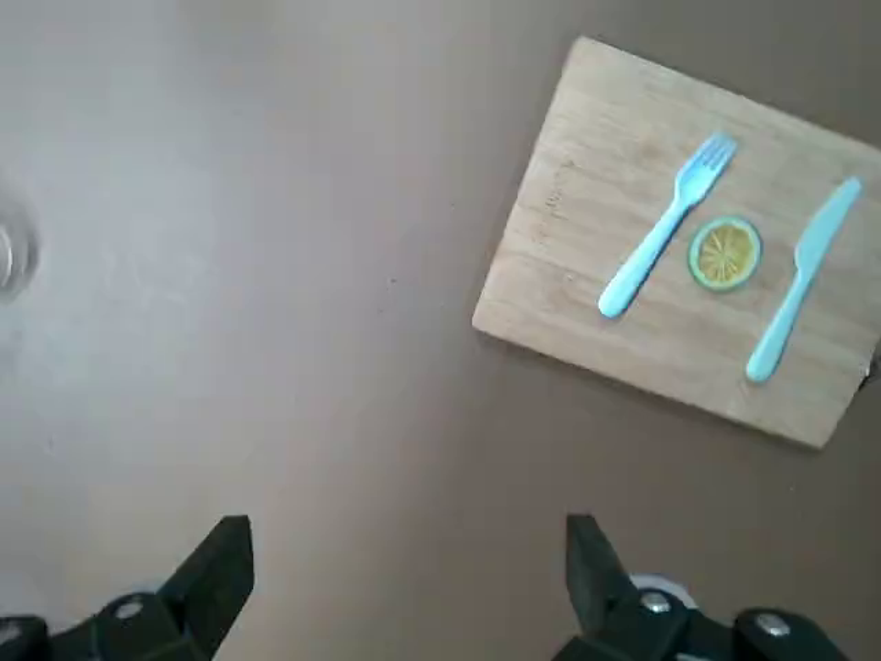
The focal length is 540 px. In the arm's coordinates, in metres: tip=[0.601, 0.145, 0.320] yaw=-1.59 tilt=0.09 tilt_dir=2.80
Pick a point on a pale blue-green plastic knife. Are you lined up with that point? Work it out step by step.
Pale blue-green plastic knife: at (815, 241)
Spot straight below the gripper: (444, 323)
Offset right in the picture ≈ 0.303 m
Offset up in the picture ≈ 0.069 m
Picture right, in the arm's axes = (cos(yaw), sin(yaw)) = (cos(-1.59), sin(-1.59)) = (-0.019, -1.000)
Picture up, in the arm's axes = (-sin(yaw), cos(yaw)) = (1.000, -0.019)
Move = offset right × picture right + offset up × picture up = 0.303 × (-0.019, -1.000) + 0.069 × (1.000, -0.019) = (0.063, -0.304) m
New position = tip + move = (0.601, 0.145) + (0.063, -0.304) = (0.664, -0.159) m
Length of the move = √(0.063² + (-0.304)²) = 0.310 m
Lined up (within 0.02 m)? 0.310 ≥ 0.02, so no
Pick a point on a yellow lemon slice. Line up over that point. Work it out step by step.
Yellow lemon slice: at (726, 247)
Spot straight below the gripper: (444, 323)
Offset right in the picture ≈ 0.230 m
Offset up in the picture ≈ 0.064 m
Picture right, in the arm's axes = (cos(yaw), sin(yaw)) = (cos(-1.59), sin(-1.59)) = (-0.019, -1.000)
Picture up, in the arm's axes = (-sin(yaw), cos(yaw)) = (1.000, -0.019)
Move = offset right × picture right + offset up × picture up = 0.230 × (-0.019, -1.000) + 0.064 × (1.000, -0.019) = (0.060, -0.231) m
New position = tip + move = (0.601, 0.145) + (0.060, -0.231) = (0.661, -0.086) m
Length of the move = √(0.060² + (-0.231)²) = 0.239 m
Already lined up (within 0.02 m)? 0.239 ≥ 0.02, so no
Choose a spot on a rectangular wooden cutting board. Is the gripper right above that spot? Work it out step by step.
Rectangular wooden cutting board: at (628, 117)
Spot straight below the gripper: (444, 323)
Offset right in the picture ≈ 0.145 m
Offset up in the picture ≈ 0.165 m
Picture right, in the arm's axes = (cos(yaw), sin(yaw)) = (cos(-1.59), sin(-1.59)) = (-0.019, -1.000)
Picture up, in the arm's axes = (-sin(yaw), cos(yaw)) = (1.000, -0.019)
Move = offset right × picture right + offset up × picture up = 0.145 × (-0.019, -1.000) + 0.165 × (1.000, -0.019) = (0.162, -0.148) m
New position = tip + move = (0.601, 0.145) + (0.162, -0.148) = (0.763, -0.003) m
Length of the move = √(0.162² + (-0.148)²) = 0.219 m
Lined up (within 0.02 m)? 0.219 ≥ 0.02, so no
